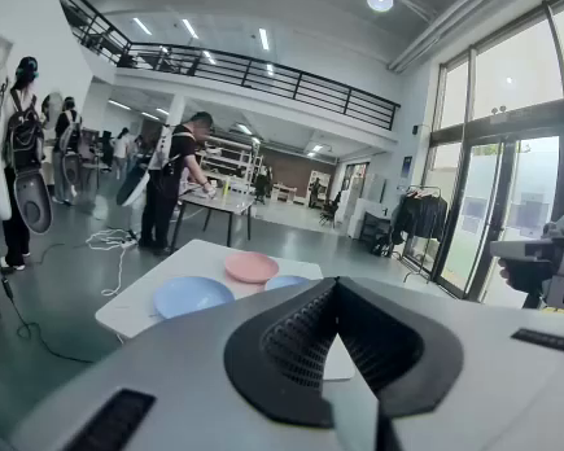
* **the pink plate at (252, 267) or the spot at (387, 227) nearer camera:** pink plate at (252, 267)
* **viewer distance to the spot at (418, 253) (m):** 3.290
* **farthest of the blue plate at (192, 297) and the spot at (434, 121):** spot at (434, 121)
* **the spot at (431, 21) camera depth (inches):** 68.5
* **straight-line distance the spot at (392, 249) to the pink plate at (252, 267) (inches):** 133.6
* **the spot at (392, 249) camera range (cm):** 348.6
